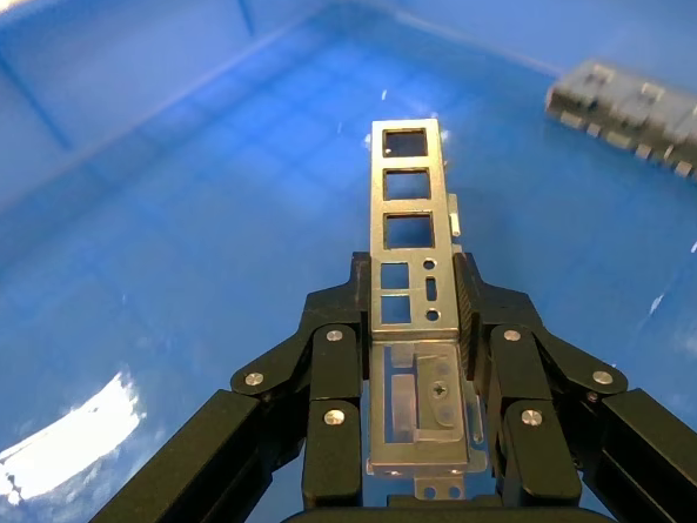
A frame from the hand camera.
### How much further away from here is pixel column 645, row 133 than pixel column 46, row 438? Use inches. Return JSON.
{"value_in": 1.1}

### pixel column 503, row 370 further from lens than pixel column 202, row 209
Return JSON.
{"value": false}

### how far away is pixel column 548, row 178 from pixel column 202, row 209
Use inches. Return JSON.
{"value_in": 6.1}

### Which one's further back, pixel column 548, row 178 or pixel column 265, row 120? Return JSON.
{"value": "pixel column 265, row 120"}

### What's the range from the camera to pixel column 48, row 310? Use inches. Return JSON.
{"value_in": 8.5}

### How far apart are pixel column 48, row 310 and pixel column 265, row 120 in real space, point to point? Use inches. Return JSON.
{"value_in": 5.2}

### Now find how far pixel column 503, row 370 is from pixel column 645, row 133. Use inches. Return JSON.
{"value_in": 6.5}

